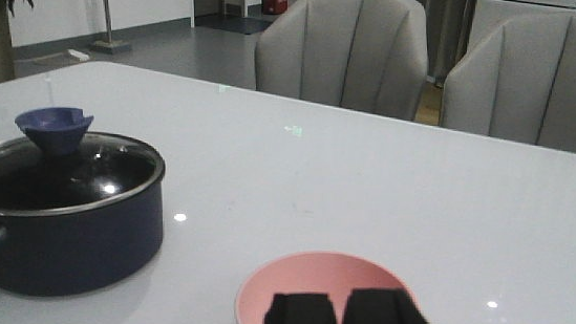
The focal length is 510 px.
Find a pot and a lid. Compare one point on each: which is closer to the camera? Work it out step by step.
Pot: at (80, 211), depth ≈ 40.8 cm
Lid: at (110, 167), depth ≈ 46.9 cm
Compare the depths: 40.8 < 46.9
Answer: pot
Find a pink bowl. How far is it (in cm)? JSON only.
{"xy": [332, 274], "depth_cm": 43.6}
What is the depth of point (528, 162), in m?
0.789
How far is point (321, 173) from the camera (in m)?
0.706
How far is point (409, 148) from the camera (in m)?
0.807
